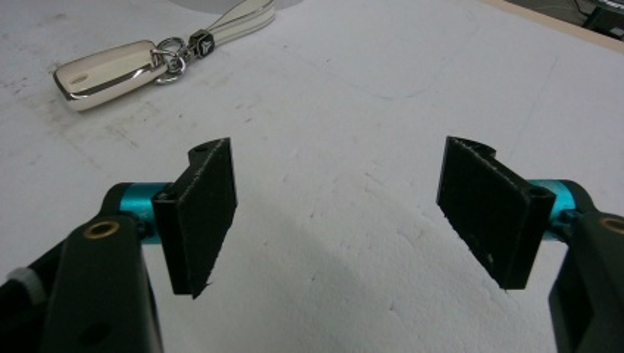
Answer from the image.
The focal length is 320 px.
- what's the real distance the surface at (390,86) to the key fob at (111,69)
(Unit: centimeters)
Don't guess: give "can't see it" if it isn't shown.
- Approx. 19.4 centimeters
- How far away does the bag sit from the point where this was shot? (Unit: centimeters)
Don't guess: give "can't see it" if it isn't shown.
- can't see it
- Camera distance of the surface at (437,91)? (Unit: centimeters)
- Approx. 23.6 centimeters
